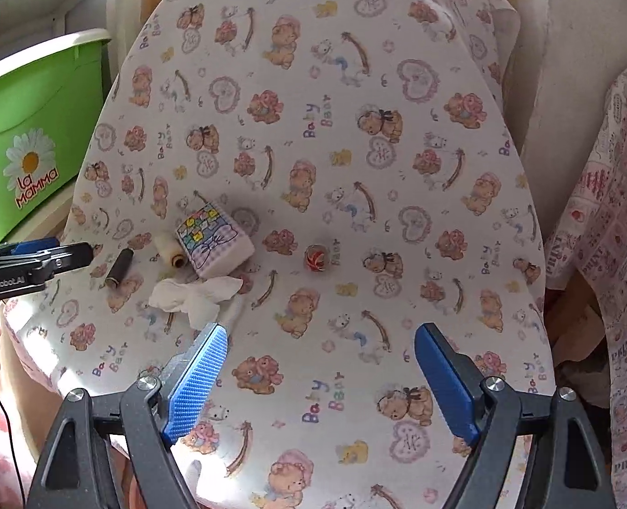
The depth of point x=512, y=196 is 21.0 centimeters.
In camera coordinates, point x=154, y=70 has a depth of 21.5 centimeters.
Point x=152, y=101 appears at a camera distance of 23.6 centimeters.
